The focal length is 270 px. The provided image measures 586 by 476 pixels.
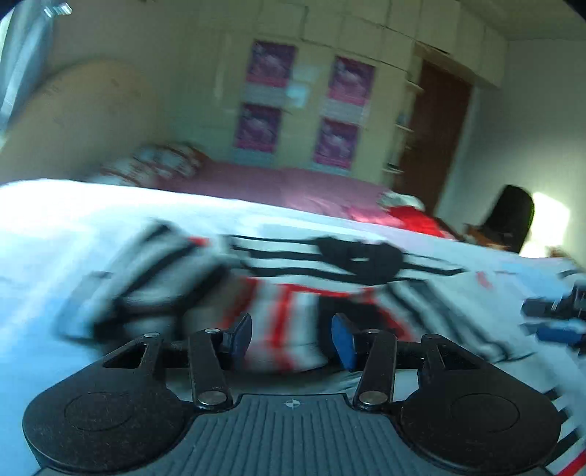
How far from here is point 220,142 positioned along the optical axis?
7.673 ft

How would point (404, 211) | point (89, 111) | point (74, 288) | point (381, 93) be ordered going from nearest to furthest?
point (74, 288) < point (89, 111) < point (404, 211) < point (381, 93)

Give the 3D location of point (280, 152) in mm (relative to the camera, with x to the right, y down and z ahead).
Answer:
(-101, -945, 2450)

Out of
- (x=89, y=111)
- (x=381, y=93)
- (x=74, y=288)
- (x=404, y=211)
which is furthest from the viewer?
(x=381, y=93)

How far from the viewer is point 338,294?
27.9 centimetres

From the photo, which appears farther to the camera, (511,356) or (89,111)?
(89,111)

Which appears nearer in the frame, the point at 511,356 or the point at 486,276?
the point at 511,356

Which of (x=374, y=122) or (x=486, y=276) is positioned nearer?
(x=486, y=276)

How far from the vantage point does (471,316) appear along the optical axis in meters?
0.301

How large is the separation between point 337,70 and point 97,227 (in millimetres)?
2498

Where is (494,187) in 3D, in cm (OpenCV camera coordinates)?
(231.2, -75.2, 243.2)

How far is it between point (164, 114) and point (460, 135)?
3.396m

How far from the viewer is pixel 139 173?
99.8 centimetres

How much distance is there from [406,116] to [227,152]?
2052 millimetres

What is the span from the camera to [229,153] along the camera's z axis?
2.403 m

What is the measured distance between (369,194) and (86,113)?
168.3cm

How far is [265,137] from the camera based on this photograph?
236.3 centimetres

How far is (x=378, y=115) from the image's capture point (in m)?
2.323

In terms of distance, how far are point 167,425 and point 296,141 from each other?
8.515ft

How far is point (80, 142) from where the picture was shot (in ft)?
2.960

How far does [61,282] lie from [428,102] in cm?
355.9

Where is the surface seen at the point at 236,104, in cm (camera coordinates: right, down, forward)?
(-49.7, -134.1, 217.2)

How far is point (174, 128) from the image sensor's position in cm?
218.3
